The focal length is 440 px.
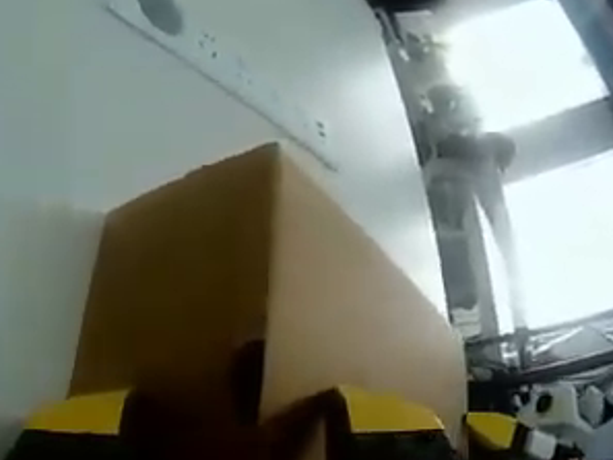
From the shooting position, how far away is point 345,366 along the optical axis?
141mm

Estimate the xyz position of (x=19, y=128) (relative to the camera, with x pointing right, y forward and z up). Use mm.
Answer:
(-119, 151, 42)

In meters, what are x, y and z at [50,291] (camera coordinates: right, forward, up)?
(-0.100, 0.151, -0.026)

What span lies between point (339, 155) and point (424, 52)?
362.3cm

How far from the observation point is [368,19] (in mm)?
910

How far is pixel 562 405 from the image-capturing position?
13.61 inches

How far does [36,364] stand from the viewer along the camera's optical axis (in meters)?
0.14

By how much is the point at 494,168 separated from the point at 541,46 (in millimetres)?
2848

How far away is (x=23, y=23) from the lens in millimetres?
158

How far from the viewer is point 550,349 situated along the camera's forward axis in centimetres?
151.5

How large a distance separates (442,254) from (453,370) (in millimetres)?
2272

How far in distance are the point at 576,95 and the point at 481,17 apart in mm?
1444

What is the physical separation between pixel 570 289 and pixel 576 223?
2.348ft

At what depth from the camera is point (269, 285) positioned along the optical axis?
11.5 centimetres

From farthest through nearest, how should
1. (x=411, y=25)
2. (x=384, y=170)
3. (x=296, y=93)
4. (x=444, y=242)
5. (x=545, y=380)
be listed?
(x=411, y=25)
(x=444, y=242)
(x=545, y=380)
(x=384, y=170)
(x=296, y=93)

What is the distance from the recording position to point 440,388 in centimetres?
25.5

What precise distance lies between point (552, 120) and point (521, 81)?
569 millimetres

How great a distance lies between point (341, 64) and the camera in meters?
0.59

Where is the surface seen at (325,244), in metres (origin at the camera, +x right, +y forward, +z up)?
(0.006, 0.146, -0.005)

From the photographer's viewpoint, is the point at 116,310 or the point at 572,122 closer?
the point at 116,310

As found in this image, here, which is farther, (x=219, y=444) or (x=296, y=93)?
(x=296, y=93)

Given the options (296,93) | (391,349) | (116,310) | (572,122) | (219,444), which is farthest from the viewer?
(572,122)
